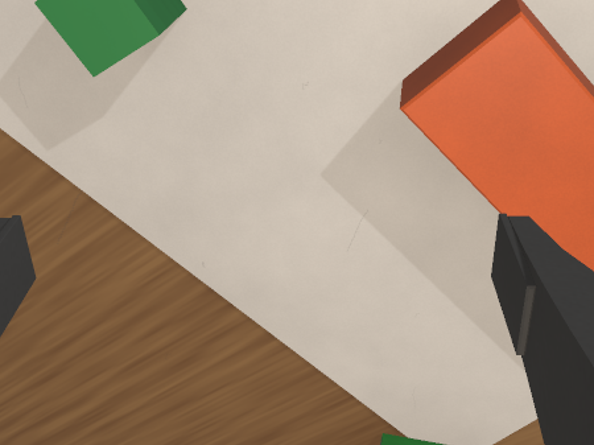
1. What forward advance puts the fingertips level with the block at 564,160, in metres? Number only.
0.120
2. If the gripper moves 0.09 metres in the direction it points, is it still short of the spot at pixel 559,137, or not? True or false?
True
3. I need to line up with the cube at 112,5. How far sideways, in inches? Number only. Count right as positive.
-2.3
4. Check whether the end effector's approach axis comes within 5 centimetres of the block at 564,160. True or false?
False
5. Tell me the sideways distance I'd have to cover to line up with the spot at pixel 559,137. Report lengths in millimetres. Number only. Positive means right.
81
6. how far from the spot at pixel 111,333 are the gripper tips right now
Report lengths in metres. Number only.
0.257
